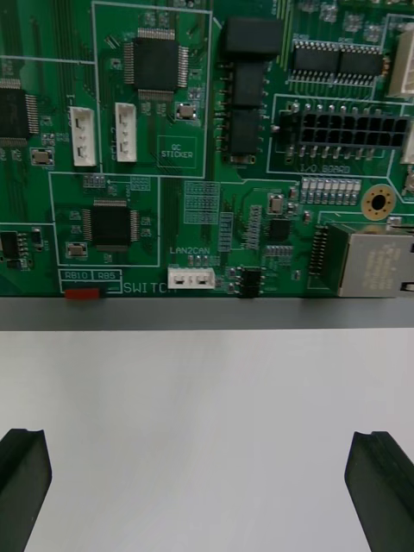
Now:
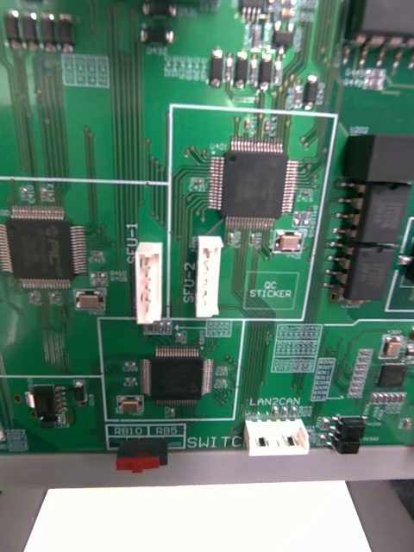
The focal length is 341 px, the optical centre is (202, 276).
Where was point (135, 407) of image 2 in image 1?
[81, 253]
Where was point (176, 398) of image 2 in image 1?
[111, 244]
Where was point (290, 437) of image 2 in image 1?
[203, 281]
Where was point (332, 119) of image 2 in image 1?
[208, 15]
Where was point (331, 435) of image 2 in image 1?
[238, 283]
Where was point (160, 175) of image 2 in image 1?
[89, 56]
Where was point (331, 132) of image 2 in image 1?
[208, 25]
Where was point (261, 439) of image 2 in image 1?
[180, 281]
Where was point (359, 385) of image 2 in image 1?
[254, 238]
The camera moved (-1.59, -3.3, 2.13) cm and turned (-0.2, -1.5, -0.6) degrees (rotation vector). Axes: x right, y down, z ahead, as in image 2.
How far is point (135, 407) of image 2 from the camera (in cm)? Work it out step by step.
In image 1: (81, 253)
Lens distortion: small
Without the rotation = (81, 253) rotated by (0.2, 1.5, 0.6) degrees = (91, 251)
Shift in y = 251 - 407 = -156 px
Pixels from centre = 251 - 276 = -25 px
Depth = (focal length × move down - pixels from centre × move ahead) / shift = (341 × (-3.3) - (-25) × 2.13) / (-156) = (-1125.3 - (-53.25)) / (-156) = -1072.05 / (-156) = 6.9 cm
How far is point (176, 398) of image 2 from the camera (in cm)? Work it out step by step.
In image 1: (111, 244)
Lens distortion: small
Without the rotation = (111, 244) rotated by (0.2, 1.5, 0.6) degrees = (121, 242)
Shift in y = 242 - 398 = -156 px
Pixels from centre = 242 - 276 = -34 px
Depth = (focal length × move down - pixels from centre × move ahead) / shift = (341 × (-3.3) - (-34) × 2.13) / (-156) = (-1125.3 - (-72.42)) / (-156) = -1052.88 / (-156) = 6.7 cm
